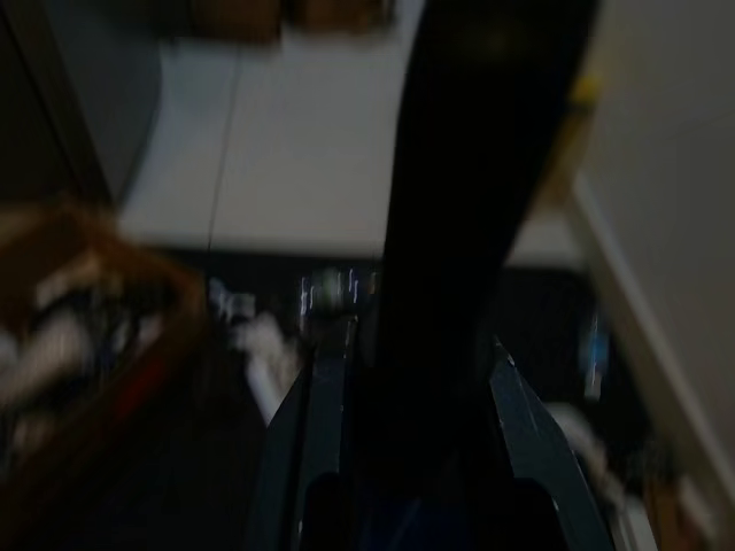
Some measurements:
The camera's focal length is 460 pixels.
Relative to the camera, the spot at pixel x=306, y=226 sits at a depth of 88.0 cm.
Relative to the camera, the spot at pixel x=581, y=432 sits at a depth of 70.5 cm.
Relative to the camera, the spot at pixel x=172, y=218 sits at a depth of 84.5 cm.
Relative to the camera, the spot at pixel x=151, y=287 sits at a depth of 63.0 cm.
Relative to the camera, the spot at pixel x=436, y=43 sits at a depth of 6.5 cm.
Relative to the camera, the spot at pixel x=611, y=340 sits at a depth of 83.2 cm.
